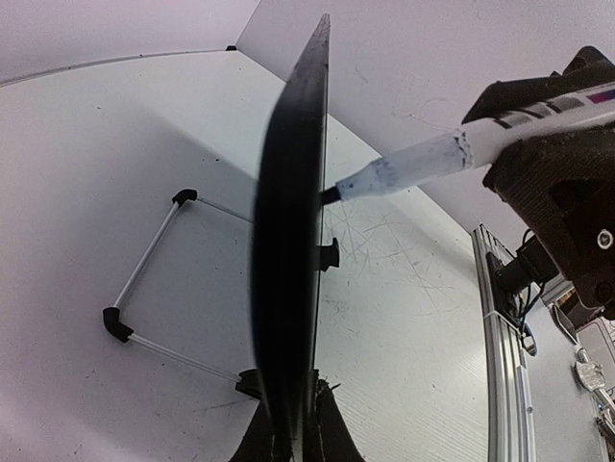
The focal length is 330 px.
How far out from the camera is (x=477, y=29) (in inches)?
20.61

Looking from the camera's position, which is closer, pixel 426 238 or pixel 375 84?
pixel 426 238

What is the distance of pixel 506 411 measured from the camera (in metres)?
0.32

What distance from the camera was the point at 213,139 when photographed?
39.7cm

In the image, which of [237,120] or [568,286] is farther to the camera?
[568,286]

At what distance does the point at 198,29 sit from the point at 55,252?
1.827 ft

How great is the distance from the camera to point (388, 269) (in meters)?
0.41

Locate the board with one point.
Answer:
[288, 241]

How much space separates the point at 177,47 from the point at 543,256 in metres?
0.79

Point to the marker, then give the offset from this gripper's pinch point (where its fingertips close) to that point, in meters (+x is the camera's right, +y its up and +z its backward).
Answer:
(432, 156), offset (0.027, 0.066, 0.031)

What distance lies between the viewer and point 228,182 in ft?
1.16

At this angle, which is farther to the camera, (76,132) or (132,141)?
(132,141)

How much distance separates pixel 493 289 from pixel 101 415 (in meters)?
0.61

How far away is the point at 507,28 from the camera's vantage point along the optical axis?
49.5cm

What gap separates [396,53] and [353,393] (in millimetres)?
646

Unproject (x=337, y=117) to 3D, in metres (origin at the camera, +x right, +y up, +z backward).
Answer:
(0.089, 0.249, -0.732)

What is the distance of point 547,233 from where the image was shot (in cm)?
7.4

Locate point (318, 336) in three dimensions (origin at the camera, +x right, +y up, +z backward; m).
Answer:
(0.017, -0.098, -0.278)

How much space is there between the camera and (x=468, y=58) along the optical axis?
0.56 m
